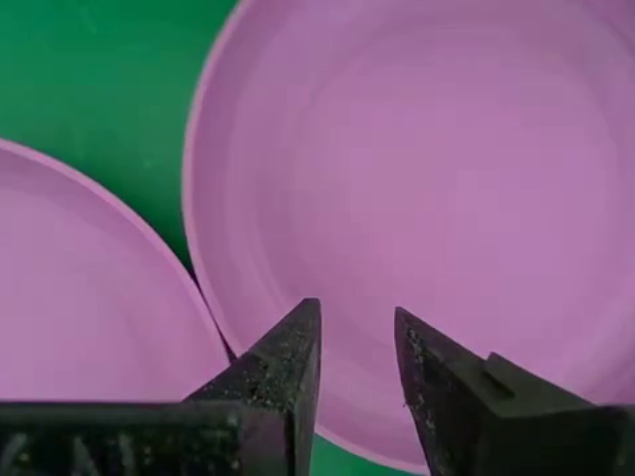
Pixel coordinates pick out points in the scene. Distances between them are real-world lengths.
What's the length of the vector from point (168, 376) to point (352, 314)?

Approximately 6.8 cm.

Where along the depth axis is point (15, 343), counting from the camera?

About 14.6 cm from the camera.

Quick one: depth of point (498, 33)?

The camera is 15.9 cm from point (498, 33).

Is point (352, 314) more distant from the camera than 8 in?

No.

